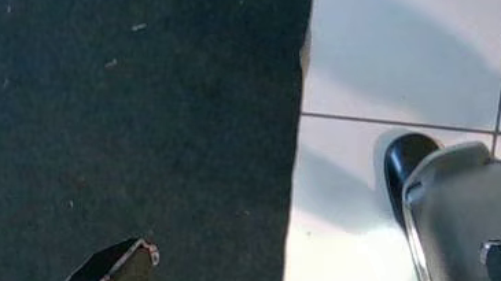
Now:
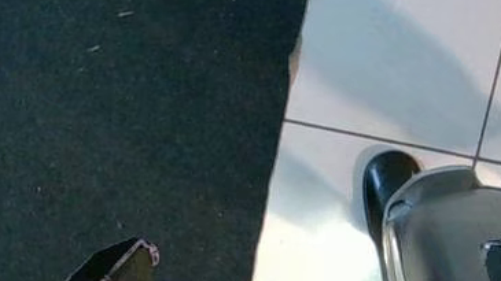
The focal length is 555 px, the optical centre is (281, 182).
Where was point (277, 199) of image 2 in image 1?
[301, 192]
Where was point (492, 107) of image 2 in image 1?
out of view
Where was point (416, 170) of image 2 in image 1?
[434, 150]
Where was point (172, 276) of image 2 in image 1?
[205, 276]
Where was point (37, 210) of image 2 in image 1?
[72, 223]
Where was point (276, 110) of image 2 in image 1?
[292, 104]
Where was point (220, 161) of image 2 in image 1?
[241, 159]
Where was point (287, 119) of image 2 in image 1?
[304, 113]
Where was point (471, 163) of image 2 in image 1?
[491, 138]
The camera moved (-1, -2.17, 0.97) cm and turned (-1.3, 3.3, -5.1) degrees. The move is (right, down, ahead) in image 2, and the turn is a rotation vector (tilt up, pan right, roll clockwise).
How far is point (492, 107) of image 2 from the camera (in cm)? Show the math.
Match in image 1: out of view, so can't triangulate
Estimated depth ~ 60.2 cm
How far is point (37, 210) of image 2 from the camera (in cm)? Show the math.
Match in image 1: (72, 223)
Lens distortion: small
Without the rotation = (72, 223) rotated by (1.3, -3.3, 5.1) degrees = (33, 191)
Disparity in y = 191 - 210 = -19 px
Pixels from centre = 191 - 182 = 9 px
Depth = (focal length * move down - pixels from centre * move ahead) / disparity = (555 * (-2.17) - 9 * 0.97) / (-19) = (-1204.35 - 8.73) / (-19) = -1213.08 / (-19) = 63.8 cm
